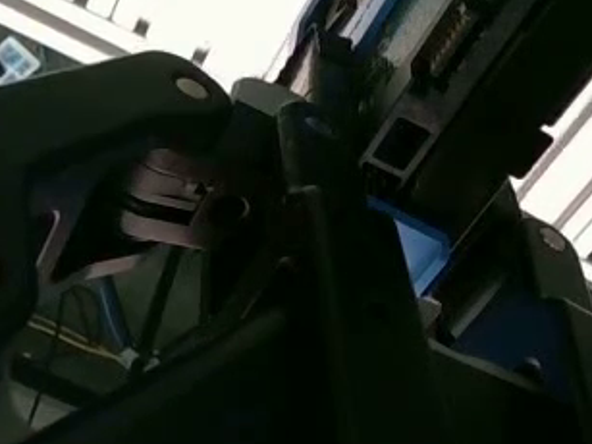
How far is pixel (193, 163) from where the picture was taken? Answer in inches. I'd say 4.3 in.
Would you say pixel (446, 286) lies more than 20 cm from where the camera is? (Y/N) N
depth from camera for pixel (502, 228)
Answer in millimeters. Close to 126 mm.
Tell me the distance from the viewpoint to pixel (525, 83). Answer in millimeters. 107 mm.
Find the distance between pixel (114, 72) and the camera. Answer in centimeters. Approximately 10.4 cm.
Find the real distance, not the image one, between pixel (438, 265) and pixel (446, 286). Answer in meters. approx 0.009 m
